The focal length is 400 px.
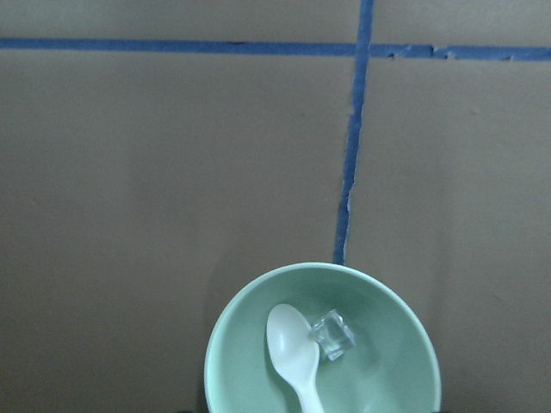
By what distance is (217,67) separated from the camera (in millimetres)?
312

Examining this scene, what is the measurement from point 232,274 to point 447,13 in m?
0.245

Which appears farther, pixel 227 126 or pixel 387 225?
pixel 227 126

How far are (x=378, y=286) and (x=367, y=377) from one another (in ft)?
0.266

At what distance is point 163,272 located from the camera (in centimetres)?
31.1

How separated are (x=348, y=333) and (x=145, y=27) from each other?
0.286 metres

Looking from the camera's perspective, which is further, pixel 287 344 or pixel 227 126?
pixel 227 126

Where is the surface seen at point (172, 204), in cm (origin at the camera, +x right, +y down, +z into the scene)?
(-8.2, -0.1, 31.3)

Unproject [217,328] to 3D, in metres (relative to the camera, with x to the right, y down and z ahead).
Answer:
(-0.036, 0.075, 0.241)

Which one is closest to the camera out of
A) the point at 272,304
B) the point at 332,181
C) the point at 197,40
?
the point at 272,304

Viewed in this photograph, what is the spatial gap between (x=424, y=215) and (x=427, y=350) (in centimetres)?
9.5

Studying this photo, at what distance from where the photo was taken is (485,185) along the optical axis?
0.891 feet

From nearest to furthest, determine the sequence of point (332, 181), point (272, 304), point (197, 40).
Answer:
point (272, 304), point (332, 181), point (197, 40)

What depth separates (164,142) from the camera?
1.040ft

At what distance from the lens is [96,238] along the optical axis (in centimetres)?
32.4

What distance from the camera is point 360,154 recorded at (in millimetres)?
288

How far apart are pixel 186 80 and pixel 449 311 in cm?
26.0

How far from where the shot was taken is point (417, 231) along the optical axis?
0.278m

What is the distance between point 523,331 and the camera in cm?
26.2

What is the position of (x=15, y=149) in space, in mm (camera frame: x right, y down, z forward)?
(-225, -48, 343)

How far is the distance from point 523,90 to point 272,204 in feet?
0.622

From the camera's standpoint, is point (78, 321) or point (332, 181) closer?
point (332, 181)

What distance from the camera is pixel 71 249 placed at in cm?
32.8
